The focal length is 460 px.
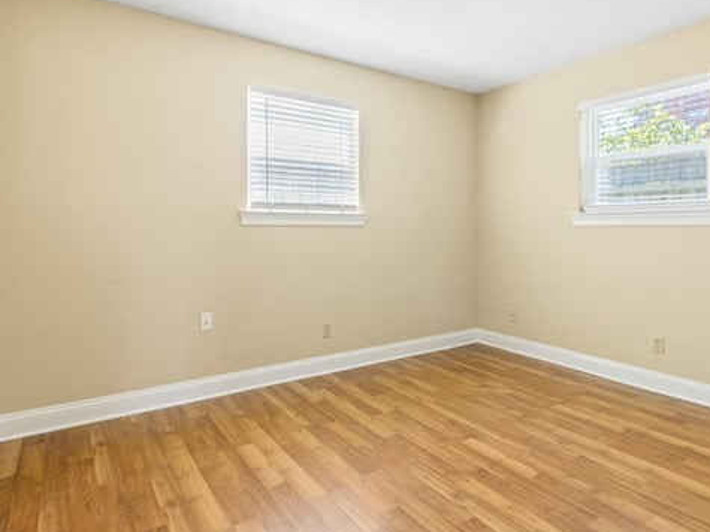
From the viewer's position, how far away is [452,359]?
3930 mm

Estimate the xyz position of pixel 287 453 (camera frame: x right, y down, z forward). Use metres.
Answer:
(-0.33, 0.93, 2.33)

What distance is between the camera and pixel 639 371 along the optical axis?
3166 mm

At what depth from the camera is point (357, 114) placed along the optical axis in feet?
12.1

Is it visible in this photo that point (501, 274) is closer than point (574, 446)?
No

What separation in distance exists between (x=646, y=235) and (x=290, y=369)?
270 cm

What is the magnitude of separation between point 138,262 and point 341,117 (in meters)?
1.81

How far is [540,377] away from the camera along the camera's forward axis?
11.1ft

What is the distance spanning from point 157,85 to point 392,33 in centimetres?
153

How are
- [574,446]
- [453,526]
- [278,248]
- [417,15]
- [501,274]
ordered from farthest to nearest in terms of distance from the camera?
1. [501,274]
2. [278,248]
3. [417,15]
4. [574,446]
5. [453,526]

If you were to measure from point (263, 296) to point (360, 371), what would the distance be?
38.2 inches

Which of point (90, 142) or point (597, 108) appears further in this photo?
point (597, 108)

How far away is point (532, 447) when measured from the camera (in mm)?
2320

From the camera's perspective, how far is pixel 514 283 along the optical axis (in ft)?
13.4

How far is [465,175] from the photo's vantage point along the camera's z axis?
436cm

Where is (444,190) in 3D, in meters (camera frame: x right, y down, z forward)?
(0.84, -0.70, 4.23)

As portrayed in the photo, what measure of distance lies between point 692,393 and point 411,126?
2871 millimetres

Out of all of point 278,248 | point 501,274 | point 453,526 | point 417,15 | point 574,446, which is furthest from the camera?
point 501,274

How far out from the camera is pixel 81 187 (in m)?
2.70

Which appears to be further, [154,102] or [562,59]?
[562,59]

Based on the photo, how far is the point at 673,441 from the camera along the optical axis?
234cm

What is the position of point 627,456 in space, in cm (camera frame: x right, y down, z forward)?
(133, 93, 220)

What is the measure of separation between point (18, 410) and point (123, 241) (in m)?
1.03
